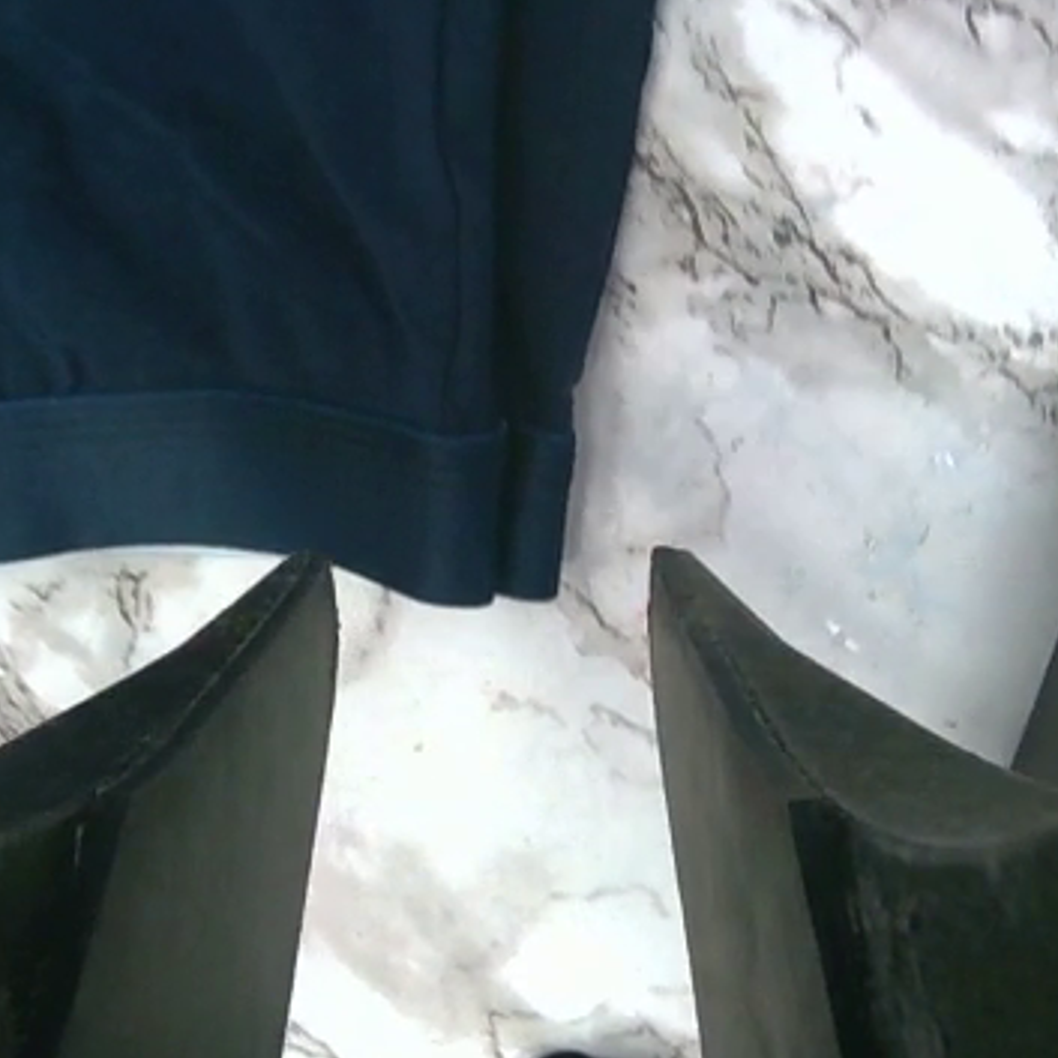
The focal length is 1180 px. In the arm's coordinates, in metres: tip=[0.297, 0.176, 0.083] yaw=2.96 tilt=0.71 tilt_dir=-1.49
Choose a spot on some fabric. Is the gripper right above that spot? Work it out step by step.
Fabric: pixel (163, 58)
Going straight down, the gripper lands at: (580, 461)
Gap right in the image: about -0.072 m
Gap up in the image: about 0.072 m
Image right, in the arm's axes = (cos(yaw), sin(yaw)) = (cos(2.96), sin(2.96)) = (-0.984, 0.181)
Image up, in the arm's axes = (-sin(yaw), cos(yaw)) = (-0.181, -0.984)
Move = gap right * image right + gap up * image up = -0.072 * (-0.984, 0.181) + 0.072 * (-0.181, -0.984) = (0.058, -0.084) m
Target = tip + move = (0.297, 0.176) + (0.058, -0.084) = (0.355, 0.092) m
Distance to move = sqrt(0.058^2 + (-0.084)^2) = 0.102 m
Lined up (within 0.02 m)? 0.102 >= 0.02, so no
